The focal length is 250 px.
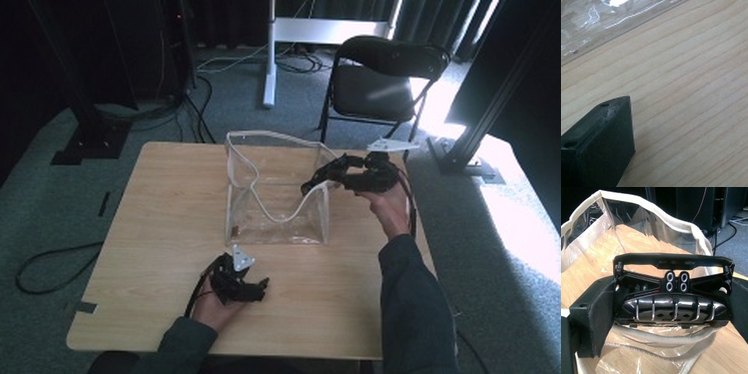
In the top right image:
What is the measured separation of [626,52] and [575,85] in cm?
2.9

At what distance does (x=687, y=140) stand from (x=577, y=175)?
5.0 cm

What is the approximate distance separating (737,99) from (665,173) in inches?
1.79

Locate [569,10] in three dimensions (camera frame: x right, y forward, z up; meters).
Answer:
(-0.047, 0.154, 0.047)

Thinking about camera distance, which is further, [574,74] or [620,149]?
[574,74]

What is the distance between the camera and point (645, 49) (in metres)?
0.13

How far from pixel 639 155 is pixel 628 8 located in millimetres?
86

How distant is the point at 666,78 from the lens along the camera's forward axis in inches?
4.72

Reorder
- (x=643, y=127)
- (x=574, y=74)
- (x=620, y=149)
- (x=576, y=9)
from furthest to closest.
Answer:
1. (x=576, y=9)
2. (x=574, y=74)
3. (x=643, y=127)
4. (x=620, y=149)

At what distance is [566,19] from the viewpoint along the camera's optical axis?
0.15 meters

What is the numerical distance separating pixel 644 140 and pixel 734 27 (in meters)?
0.08

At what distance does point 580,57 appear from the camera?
13.6cm

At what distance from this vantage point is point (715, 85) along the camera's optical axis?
0.371ft

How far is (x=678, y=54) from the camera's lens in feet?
0.41

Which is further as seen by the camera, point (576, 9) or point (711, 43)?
point (576, 9)

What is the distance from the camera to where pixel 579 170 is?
65mm

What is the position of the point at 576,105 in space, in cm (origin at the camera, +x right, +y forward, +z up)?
(-3.5, 12.2, -0.6)

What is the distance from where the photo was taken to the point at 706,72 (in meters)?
0.12

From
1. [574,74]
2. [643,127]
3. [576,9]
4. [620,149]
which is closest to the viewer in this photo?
[620,149]

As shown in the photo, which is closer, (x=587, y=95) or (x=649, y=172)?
(x=649, y=172)

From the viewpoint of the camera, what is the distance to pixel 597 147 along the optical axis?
2.81 inches

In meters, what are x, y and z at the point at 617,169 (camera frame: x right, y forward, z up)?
(-0.011, 0.081, -0.024)

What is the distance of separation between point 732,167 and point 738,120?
0.02 m
